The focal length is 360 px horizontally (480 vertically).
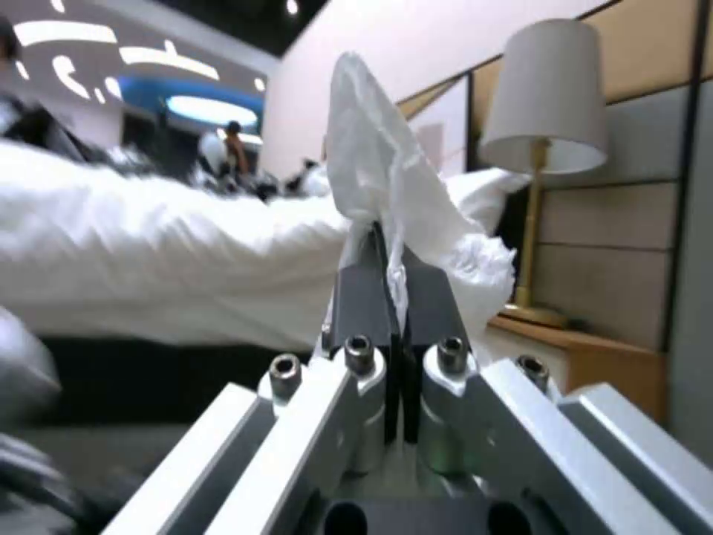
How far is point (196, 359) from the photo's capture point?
2.397 feet

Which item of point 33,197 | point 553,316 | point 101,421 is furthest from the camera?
point 553,316

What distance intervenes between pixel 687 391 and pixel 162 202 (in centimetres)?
112.9

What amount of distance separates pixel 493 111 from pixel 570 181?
11.45 inches

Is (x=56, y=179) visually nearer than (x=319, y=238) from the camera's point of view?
Yes

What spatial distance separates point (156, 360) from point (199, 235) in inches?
7.96

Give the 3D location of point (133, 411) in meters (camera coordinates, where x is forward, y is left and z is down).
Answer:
(0.693, 0.428, 0.205)

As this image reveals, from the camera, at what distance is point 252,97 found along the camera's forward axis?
4.818 meters

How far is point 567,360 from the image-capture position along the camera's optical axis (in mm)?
671

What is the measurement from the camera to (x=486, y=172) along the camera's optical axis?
1.145 meters

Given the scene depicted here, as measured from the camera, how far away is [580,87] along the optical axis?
32.91 inches

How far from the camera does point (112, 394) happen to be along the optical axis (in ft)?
2.211

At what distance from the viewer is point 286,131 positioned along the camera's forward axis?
3557 millimetres

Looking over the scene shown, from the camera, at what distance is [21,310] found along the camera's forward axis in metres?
0.578

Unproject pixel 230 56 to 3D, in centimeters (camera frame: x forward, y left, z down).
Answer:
(464.9, 161.2, -207.9)

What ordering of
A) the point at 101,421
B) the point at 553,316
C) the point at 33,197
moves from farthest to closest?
1. the point at 553,316
2. the point at 101,421
3. the point at 33,197

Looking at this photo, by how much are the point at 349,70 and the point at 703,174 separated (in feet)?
3.294

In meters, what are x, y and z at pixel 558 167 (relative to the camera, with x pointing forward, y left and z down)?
(0.986, -0.563, -0.212)

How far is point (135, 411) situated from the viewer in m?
0.694

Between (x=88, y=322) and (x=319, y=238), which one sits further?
(x=319, y=238)

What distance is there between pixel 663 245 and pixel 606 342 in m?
0.246

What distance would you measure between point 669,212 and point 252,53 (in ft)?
15.926
